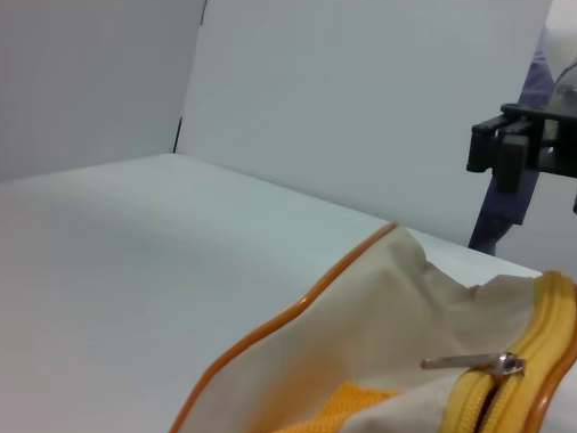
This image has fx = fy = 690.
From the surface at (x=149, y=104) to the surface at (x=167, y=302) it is 17.1 inches.
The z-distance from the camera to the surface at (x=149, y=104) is 34.0 inches.
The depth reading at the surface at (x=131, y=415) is 13.9 inches.
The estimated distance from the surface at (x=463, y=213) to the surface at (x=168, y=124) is 15.8 inches.
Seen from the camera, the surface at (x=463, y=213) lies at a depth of 34.1 inches.
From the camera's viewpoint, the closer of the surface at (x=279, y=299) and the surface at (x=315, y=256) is the surface at (x=279, y=299).
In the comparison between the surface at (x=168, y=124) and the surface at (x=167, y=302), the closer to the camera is the surface at (x=167, y=302).
